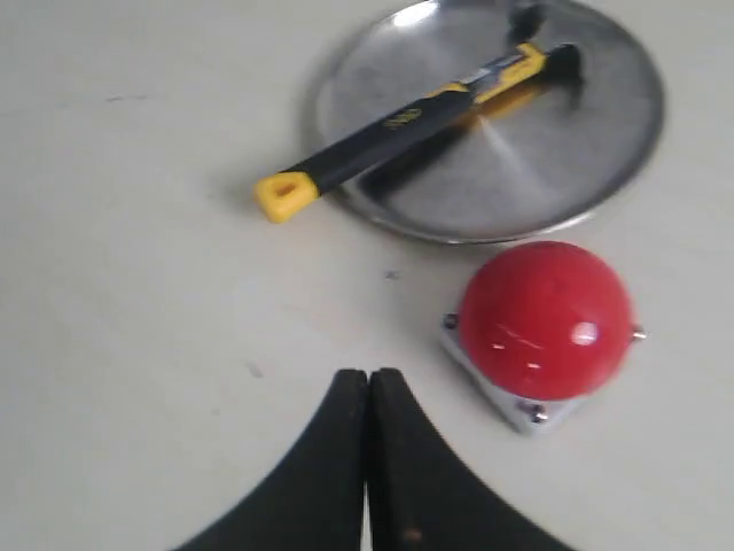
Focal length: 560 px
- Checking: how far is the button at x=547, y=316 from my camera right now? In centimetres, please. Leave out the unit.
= 25.7
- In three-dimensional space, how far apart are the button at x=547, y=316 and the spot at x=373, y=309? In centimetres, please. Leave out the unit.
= 13.5
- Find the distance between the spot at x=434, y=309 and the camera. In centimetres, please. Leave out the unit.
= 36.2
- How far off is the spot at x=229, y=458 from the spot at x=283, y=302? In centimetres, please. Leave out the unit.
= 10.2
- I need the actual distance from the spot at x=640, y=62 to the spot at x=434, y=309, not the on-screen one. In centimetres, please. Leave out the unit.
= 25.1
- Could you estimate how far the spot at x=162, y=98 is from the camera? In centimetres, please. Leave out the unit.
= 50.1
